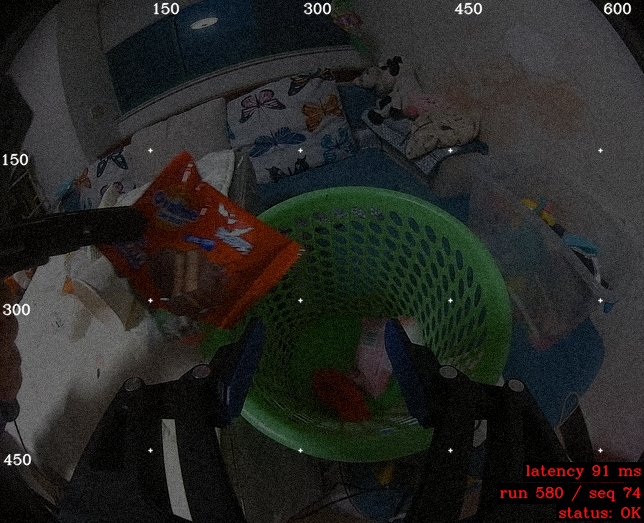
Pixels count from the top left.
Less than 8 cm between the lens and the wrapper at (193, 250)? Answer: no
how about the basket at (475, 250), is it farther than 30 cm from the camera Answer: no
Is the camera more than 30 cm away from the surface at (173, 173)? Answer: no
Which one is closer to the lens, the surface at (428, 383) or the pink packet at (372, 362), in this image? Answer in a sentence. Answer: The nearer one is the surface at (428, 383).
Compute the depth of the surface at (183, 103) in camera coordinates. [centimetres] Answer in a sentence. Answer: The camera is 140.2 cm from the surface at (183, 103).
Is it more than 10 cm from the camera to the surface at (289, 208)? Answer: yes
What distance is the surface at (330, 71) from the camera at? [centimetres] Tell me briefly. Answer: Around 93.8 cm.
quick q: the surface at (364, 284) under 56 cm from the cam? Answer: yes
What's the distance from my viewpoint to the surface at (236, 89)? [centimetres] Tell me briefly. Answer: Around 139.3 cm.
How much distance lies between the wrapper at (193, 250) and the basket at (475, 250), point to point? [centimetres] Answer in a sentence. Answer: They're about 23.7 cm apart.
